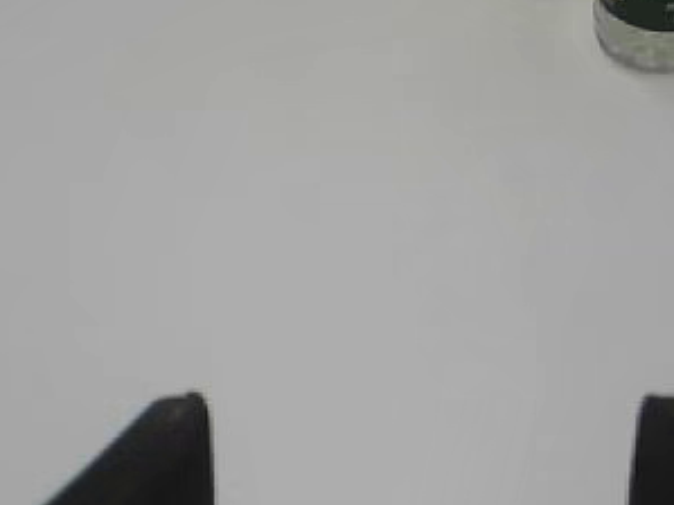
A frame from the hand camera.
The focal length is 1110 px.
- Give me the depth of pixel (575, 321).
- 406 millimeters
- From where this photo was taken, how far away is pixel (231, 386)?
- 407 millimeters
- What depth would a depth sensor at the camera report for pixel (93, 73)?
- 520 millimeters
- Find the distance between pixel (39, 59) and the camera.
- 531 millimeters
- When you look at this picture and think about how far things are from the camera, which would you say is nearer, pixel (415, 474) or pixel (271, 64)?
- pixel (415, 474)
